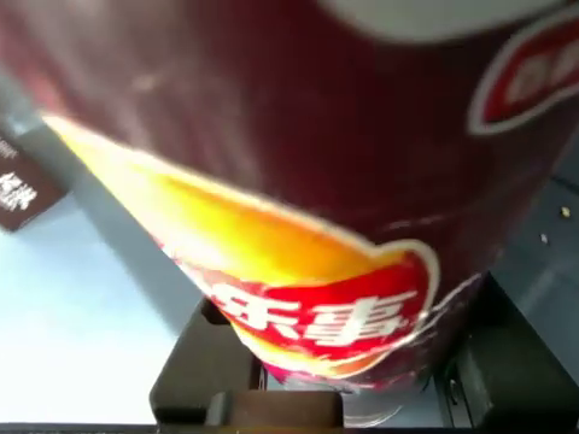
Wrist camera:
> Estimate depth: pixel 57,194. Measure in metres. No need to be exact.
The camera is 0.28 metres from pixel 57,194.
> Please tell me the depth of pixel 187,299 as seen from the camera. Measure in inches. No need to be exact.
9 inches.
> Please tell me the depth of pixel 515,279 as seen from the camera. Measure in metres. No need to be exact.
Around 0.21 metres.
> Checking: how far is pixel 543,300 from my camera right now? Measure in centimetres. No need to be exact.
Somewhere near 20 centimetres.
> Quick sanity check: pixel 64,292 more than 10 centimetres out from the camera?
yes
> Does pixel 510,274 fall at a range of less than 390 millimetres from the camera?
yes
